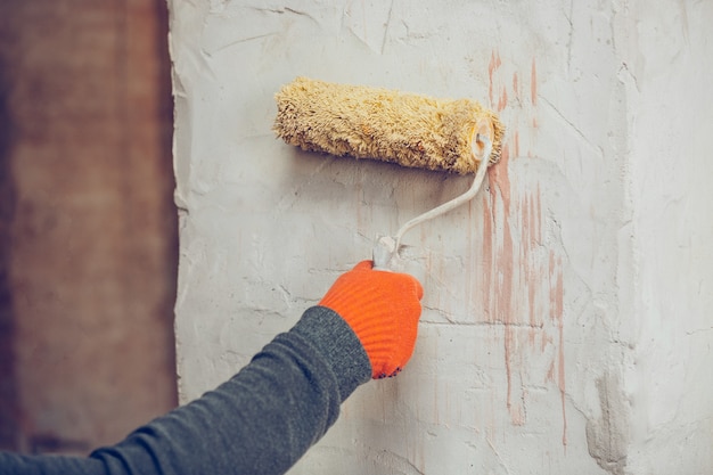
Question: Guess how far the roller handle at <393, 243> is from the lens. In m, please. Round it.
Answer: 1.18

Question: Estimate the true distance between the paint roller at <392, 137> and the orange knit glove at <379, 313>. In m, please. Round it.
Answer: 0.18

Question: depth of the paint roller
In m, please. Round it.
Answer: 1.17

